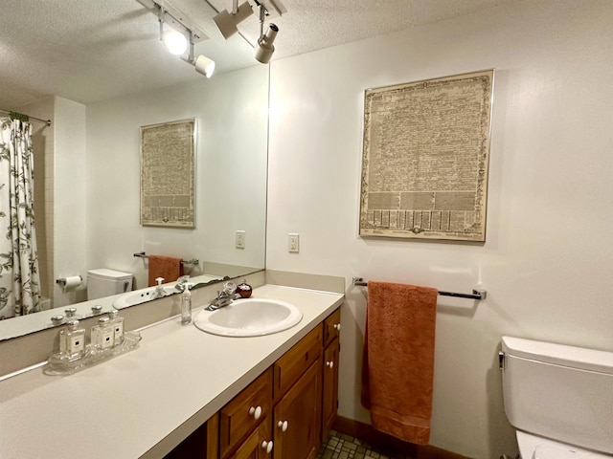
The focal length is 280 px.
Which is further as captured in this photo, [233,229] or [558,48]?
[233,229]

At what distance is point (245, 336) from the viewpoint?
1.05 meters

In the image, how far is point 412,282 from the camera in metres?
1.48

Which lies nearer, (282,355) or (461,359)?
(282,355)

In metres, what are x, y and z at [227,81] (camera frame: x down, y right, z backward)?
(-0.90, -0.48, -1.68)

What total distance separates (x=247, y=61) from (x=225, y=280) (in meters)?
1.35

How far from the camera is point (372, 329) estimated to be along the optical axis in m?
1.47

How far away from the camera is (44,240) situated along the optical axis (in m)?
0.91

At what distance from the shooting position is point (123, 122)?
3.77 ft

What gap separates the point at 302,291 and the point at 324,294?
0.48ft

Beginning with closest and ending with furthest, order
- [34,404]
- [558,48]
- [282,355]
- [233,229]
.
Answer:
1. [34,404]
2. [282,355]
3. [558,48]
4. [233,229]

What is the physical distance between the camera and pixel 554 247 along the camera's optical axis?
124cm

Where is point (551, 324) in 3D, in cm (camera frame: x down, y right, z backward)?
(43, 110, -125)

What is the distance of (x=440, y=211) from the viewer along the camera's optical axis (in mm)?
1400

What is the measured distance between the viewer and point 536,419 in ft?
3.78

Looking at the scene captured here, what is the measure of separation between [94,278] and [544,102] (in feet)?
6.56

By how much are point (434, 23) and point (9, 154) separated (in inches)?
72.0

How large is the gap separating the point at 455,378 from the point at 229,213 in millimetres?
1547

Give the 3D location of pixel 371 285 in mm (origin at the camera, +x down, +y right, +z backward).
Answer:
(298, 344, -1480)

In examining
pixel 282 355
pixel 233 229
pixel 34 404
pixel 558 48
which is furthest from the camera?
pixel 233 229

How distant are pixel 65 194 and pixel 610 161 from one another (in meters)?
2.11

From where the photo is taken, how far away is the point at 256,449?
89cm

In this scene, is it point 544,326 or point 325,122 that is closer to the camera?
point 544,326
